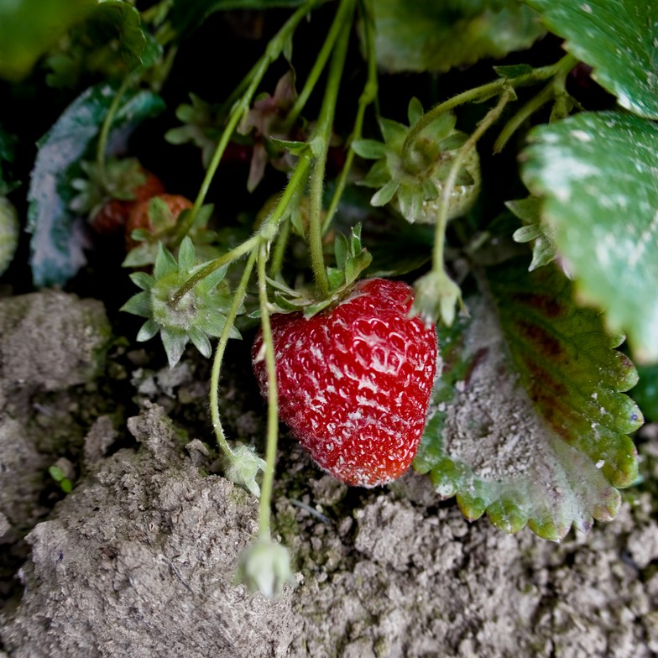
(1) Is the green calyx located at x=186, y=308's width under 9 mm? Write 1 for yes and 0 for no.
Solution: 0
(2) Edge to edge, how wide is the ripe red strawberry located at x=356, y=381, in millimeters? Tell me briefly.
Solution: Around 31 mm, I'd say.
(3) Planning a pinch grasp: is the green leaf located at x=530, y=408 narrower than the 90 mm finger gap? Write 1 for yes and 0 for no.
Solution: 1
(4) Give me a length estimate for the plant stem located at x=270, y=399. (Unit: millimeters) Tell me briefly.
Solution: It comes to about 44 mm.
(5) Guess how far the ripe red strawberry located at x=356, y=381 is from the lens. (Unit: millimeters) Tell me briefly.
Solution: Roughly 188 mm.
